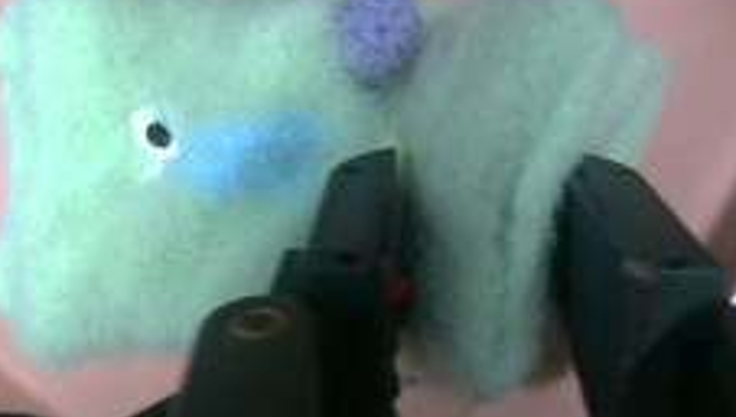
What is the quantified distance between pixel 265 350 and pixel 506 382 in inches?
1.58

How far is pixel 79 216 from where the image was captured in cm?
11.9

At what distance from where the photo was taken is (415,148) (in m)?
0.098

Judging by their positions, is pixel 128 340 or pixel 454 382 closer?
pixel 454 382

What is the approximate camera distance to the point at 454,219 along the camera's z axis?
94 millimetres

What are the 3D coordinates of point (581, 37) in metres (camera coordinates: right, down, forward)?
(0.028, -0.022, 0.090)

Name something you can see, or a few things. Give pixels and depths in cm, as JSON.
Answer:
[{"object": "pale green plush toy", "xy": [197, 203], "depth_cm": 11.6}]

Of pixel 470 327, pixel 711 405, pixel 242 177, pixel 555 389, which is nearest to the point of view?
pixel 711 405

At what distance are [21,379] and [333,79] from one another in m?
0.124

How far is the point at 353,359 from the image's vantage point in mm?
75

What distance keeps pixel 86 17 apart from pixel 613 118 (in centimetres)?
8.7

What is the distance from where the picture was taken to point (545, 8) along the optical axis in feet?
0.301

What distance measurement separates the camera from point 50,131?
0.398ft

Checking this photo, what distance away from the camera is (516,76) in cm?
9.2

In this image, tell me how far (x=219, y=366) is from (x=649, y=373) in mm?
43

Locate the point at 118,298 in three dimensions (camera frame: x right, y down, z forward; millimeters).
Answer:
(-40, 14, 117)

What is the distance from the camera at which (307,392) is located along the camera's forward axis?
0.061m

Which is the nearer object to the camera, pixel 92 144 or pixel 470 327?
pixel 470 327
